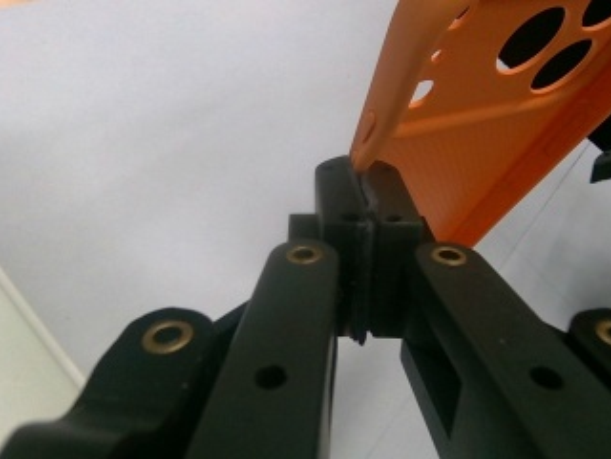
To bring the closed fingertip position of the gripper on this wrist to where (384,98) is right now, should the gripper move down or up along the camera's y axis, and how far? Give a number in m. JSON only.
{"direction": "up", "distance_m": 0.026}

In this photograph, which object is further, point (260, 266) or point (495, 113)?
point (260, 266)

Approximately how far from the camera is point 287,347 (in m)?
0.058

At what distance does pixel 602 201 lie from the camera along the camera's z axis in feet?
1.468

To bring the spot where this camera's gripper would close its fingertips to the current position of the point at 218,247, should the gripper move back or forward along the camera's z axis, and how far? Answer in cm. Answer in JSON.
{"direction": "forward", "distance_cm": 16.4}

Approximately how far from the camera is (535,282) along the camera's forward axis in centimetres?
35.4

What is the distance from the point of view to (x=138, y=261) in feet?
0.822

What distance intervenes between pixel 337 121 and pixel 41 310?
259mm

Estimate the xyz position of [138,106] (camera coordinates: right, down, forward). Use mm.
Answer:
(-120, -89, 303)

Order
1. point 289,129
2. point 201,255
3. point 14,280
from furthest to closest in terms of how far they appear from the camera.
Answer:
1. point 289,129
2. point 201,255
3. point 14,280

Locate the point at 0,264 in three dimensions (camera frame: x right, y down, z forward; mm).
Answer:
(-160, 19, 225)

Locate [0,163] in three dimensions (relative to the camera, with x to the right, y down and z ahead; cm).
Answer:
(-17.9, -3.9, 25.1)

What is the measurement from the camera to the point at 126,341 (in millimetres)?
63

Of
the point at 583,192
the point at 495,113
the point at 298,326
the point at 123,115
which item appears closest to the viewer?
the point at 298,326

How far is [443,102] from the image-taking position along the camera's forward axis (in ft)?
0.377

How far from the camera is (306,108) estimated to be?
36.0 centimetres

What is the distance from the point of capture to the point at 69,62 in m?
0.301

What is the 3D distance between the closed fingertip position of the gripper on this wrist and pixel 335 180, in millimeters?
8

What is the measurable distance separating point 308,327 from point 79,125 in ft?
0.911

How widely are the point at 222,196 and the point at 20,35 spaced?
0.596ft

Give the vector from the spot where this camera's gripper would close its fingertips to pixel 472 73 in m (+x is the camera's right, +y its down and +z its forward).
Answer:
(0.035, -0.037, 0.001)

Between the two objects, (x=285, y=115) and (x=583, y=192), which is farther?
(x=583, y=192)

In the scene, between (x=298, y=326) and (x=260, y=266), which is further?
(x=260, y=266)

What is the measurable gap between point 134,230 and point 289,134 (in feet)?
0.474

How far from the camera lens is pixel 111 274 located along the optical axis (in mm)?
242

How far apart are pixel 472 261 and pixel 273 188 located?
0.241 meters

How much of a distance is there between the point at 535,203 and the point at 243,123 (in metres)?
0.297
